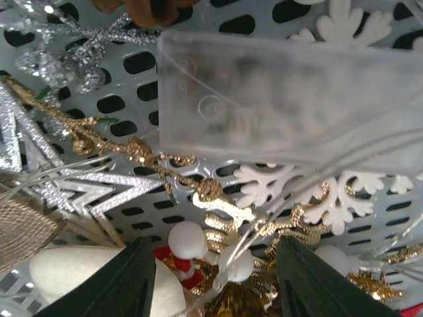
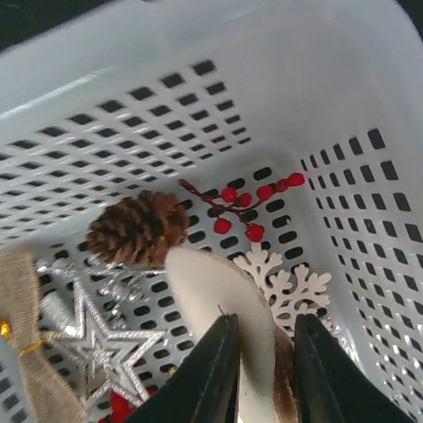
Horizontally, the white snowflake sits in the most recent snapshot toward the right.
